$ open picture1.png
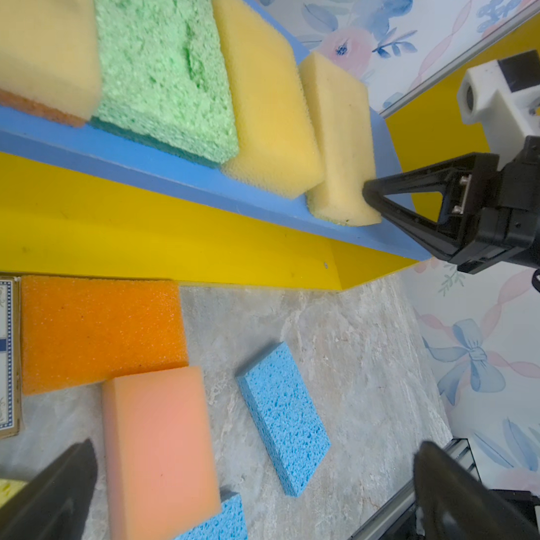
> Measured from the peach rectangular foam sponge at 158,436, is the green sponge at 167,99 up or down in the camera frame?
up
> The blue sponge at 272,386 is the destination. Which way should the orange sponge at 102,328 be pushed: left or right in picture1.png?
right
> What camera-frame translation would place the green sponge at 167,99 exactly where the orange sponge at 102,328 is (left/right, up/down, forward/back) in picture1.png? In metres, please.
left: 0.071 m / down: 0.110 m / forward: 0.091 m
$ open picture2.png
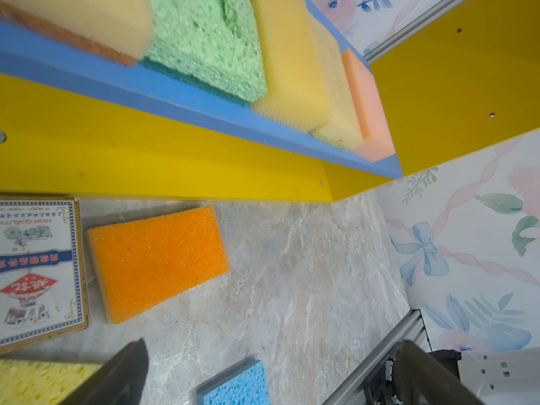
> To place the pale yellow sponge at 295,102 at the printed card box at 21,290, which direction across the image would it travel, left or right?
left
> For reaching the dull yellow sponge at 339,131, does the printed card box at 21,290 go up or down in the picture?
up
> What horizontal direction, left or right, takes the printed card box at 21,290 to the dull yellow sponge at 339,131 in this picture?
right
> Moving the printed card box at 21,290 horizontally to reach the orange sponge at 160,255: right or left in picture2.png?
right
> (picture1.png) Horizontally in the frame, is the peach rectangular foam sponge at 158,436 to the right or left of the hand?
left
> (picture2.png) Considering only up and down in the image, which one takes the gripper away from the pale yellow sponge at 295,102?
down
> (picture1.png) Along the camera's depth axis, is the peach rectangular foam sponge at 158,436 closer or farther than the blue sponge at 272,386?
closer
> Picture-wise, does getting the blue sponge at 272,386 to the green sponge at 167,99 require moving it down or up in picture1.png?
up
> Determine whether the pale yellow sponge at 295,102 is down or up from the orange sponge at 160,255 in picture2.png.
up
